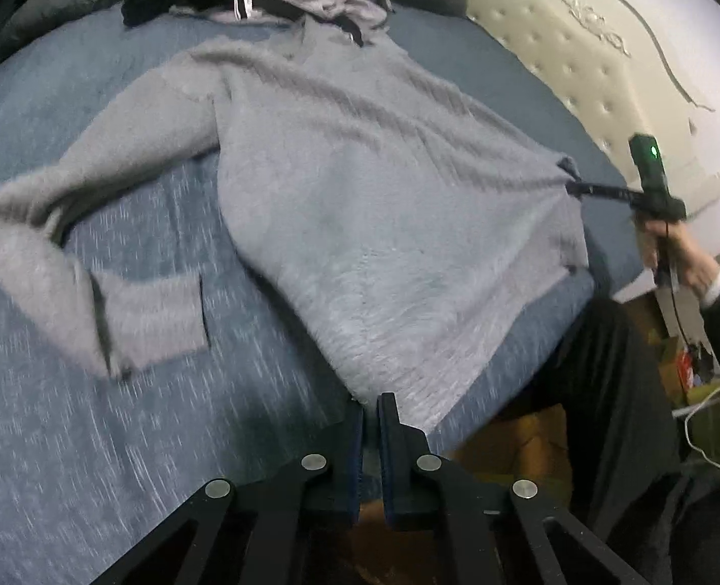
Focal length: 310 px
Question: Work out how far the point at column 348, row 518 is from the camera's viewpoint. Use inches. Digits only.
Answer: 2.3

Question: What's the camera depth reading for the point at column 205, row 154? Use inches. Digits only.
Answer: 10.3

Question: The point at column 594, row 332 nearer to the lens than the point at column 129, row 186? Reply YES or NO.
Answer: NO.

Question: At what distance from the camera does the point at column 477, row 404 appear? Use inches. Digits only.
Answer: 9.8

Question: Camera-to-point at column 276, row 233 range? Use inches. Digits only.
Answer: 9.3

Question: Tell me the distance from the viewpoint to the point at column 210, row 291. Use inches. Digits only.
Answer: 8.4

